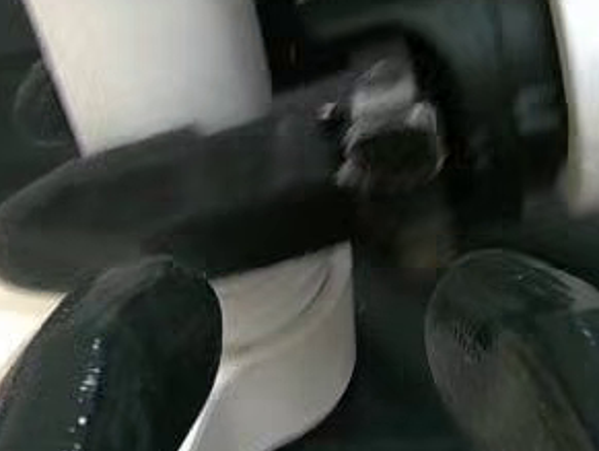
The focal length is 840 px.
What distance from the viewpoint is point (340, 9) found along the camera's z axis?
0.388ft

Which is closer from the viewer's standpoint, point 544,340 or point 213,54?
point 544,340

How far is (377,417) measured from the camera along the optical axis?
21.8 cm

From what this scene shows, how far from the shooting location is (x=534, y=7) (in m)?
0.114

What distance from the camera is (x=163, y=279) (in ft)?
0.291

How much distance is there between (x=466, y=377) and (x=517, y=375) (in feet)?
0.055

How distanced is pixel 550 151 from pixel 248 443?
11.0 cm

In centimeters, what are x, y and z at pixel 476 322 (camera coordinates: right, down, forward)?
(1.8, 1.0, 8.9)

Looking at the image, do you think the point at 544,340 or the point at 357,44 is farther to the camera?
the point at 357,44

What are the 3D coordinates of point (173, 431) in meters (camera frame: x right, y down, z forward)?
(-0.012, 0.020, 0.081)

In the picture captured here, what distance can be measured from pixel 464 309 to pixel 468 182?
0.105 ft

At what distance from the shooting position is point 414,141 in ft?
0.369

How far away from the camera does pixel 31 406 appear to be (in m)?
0.065

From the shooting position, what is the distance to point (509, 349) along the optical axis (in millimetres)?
78

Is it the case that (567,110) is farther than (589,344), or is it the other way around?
(567,110)

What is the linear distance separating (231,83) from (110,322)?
69 mm

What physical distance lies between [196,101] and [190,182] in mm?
17

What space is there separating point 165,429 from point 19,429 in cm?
1.7

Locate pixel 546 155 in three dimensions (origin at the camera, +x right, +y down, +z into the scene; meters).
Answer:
(0.034, -0.010, 0.121)

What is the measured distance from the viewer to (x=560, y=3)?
111 mm

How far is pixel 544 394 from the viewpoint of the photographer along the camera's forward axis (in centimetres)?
7.1
